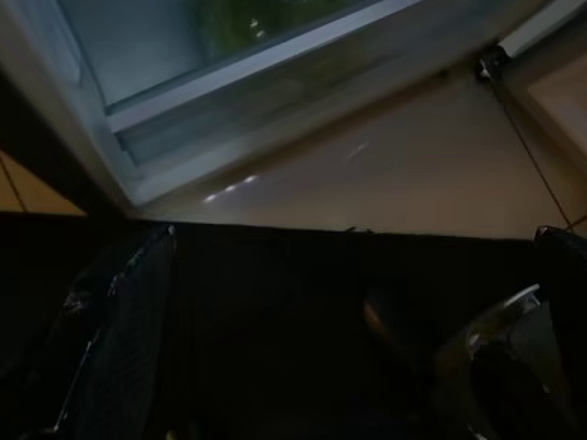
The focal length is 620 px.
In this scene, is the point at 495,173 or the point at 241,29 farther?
the point at 495,173

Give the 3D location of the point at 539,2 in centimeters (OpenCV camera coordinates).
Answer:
(26.2, -23.1, 62.3)

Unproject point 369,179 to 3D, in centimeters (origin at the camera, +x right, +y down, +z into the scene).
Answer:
(9.6, -5.1, 75.1)

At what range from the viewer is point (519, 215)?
2.549 feet

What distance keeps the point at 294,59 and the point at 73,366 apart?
39.9 centimetres

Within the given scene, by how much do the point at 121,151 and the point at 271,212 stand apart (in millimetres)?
303

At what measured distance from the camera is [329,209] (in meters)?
0.736

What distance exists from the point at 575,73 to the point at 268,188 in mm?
363

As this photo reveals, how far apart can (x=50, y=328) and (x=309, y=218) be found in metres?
0.648

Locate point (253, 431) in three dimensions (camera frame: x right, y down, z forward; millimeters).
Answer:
(-42, 227, 680)

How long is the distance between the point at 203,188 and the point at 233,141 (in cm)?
9.9

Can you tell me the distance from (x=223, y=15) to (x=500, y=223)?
0.438 metres

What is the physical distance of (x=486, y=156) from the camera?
780 mm

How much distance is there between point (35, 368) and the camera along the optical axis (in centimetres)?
7.5

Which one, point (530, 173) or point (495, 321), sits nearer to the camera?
point (495, 321)

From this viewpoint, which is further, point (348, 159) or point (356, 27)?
point (348, 159)

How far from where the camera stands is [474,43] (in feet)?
2.307

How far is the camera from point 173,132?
1.561ft

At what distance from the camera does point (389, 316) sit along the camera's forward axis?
2.375ft

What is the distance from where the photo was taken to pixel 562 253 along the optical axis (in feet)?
0.329

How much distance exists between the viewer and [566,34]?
0.609m
